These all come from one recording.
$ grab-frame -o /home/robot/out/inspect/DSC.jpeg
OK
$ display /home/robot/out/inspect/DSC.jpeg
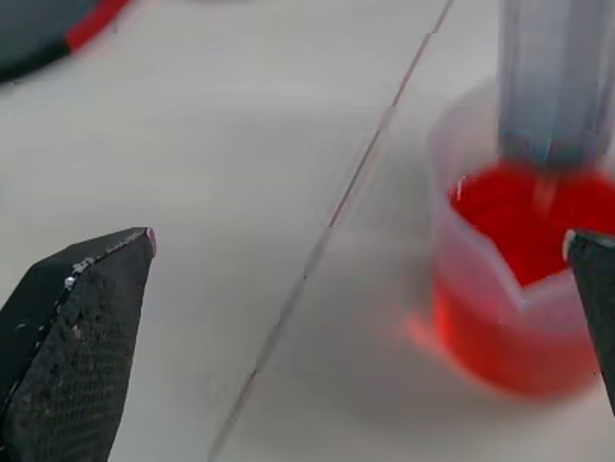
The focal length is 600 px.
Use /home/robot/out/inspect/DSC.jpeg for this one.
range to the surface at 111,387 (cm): 8
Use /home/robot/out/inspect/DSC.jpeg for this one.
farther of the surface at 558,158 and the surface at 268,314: surface at 268,314
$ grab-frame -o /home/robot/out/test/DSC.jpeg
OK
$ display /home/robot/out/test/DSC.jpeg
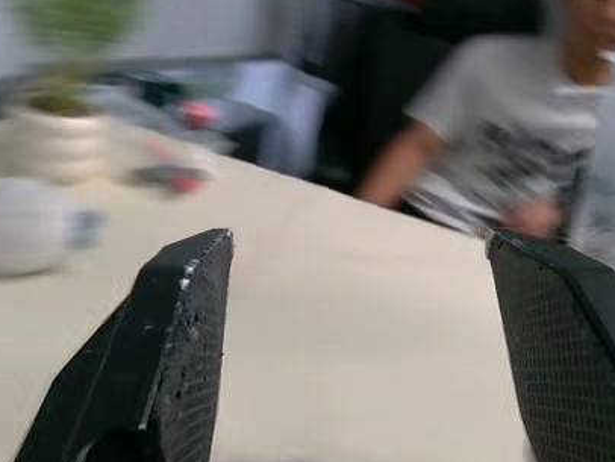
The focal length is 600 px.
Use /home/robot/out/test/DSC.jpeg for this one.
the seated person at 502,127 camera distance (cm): 120
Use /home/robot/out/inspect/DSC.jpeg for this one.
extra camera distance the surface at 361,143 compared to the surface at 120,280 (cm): 28
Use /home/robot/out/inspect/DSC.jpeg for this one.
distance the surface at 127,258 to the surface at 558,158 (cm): 15
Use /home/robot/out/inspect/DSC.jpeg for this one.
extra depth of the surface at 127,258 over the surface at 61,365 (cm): 2
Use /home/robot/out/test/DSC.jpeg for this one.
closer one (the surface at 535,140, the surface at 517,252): surface at 517,252
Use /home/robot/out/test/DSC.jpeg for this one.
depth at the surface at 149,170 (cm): 70
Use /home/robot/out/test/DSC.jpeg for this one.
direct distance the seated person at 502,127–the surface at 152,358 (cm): 123
